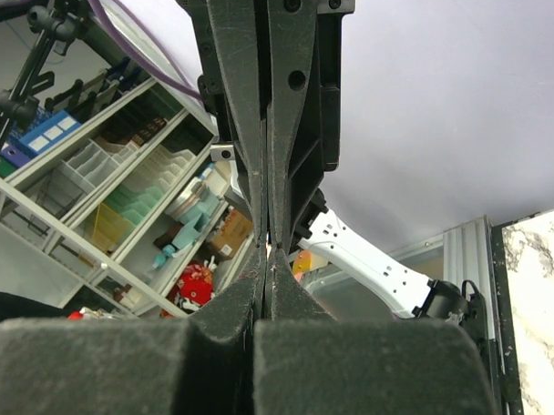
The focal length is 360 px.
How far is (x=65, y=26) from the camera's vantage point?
625 millimetres

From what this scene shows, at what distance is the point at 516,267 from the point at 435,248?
7.80 inches

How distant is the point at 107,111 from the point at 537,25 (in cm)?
239.2

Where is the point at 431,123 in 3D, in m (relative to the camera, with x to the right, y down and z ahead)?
(0.282, -0.154, 0.644)

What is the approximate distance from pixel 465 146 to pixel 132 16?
685 millimetres

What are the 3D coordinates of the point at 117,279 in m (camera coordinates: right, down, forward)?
(-0.951, 0.431, 2.137)

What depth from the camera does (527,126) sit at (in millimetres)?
588

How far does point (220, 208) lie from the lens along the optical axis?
8.395 ft

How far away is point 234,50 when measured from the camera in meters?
0.162

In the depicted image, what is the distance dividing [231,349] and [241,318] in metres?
0.030

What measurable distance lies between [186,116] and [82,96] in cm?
71.2

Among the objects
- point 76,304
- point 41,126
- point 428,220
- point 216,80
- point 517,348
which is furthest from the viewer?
point 76,304

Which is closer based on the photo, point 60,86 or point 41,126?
point 41,126

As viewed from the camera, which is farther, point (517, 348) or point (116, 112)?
point (116, 112)

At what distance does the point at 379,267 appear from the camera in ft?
1.716

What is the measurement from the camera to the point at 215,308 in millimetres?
85

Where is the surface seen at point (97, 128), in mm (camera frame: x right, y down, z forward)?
(-1147, -505, 2302)

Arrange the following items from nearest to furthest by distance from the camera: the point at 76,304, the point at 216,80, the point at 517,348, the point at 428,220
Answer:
1. the point at 216,80
2. the point at 517,348
3. the point at 428,220
4. the point at 76,304

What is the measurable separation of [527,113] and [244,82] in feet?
1.969

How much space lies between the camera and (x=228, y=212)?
2617mm

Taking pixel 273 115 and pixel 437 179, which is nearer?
pixel 273 115

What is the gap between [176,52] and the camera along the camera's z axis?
71.8 cm

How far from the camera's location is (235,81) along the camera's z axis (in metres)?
0.164
